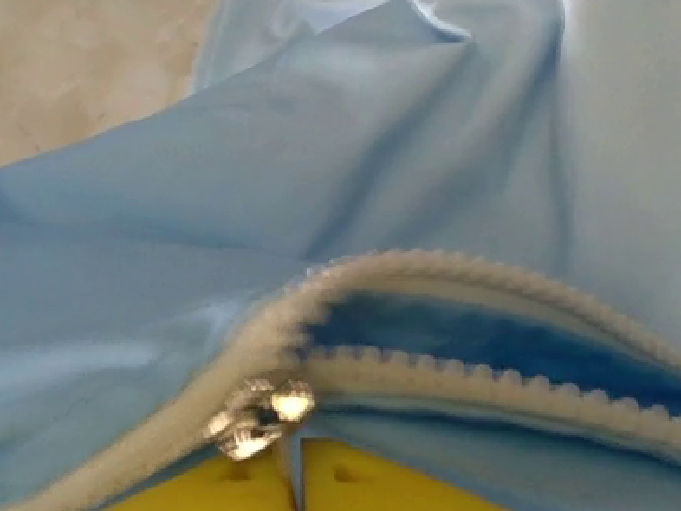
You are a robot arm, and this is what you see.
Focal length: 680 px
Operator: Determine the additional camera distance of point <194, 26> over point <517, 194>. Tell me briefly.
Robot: Roughly 5.7 cm.
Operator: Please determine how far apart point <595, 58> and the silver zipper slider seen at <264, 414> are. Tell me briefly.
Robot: Best guess: 14.0 cm.
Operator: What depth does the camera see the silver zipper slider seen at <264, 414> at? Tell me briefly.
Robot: It's about 8.5 cm away.
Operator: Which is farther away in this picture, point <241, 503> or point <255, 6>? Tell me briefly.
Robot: My answer is point <255, 6>.
